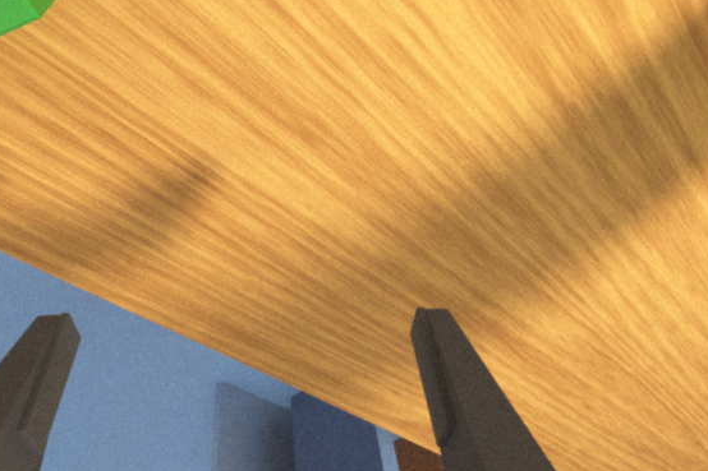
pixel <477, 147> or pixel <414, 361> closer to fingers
pixel <477, 147>

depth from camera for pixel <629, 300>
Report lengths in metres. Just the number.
0.394

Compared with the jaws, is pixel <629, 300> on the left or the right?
right

